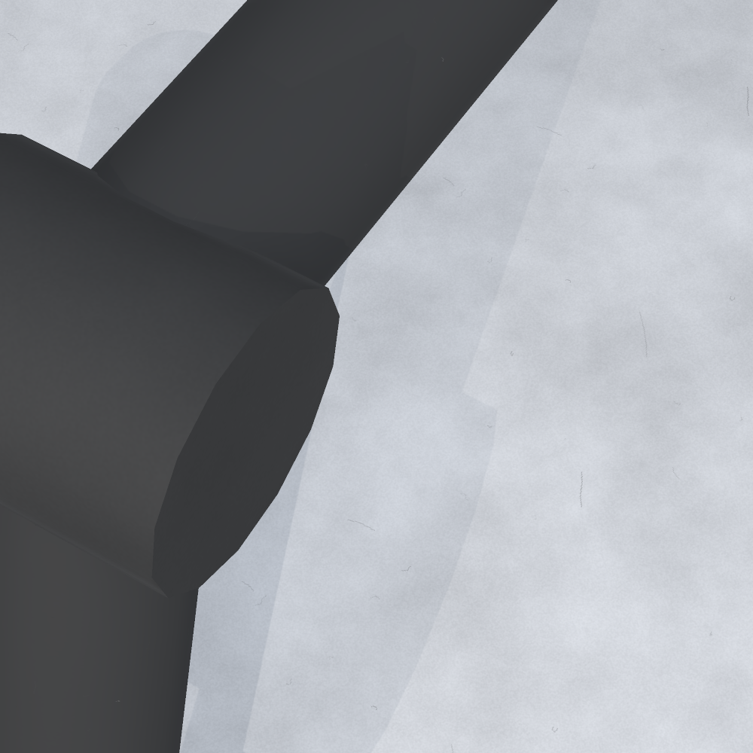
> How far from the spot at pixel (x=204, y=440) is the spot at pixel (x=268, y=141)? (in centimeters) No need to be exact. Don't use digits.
six centimetres
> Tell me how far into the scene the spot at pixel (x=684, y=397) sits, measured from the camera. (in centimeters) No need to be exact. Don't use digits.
ninety-two centimetres
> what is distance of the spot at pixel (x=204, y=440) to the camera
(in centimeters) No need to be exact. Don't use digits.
forty-one centimetres
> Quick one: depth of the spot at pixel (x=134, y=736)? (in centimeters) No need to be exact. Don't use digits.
forty-eight centimetres
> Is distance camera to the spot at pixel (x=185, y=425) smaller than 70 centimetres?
yes
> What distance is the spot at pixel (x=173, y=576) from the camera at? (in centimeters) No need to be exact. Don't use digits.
forty-two centimetres
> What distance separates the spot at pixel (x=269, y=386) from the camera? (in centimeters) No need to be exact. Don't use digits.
forty-two centimetres
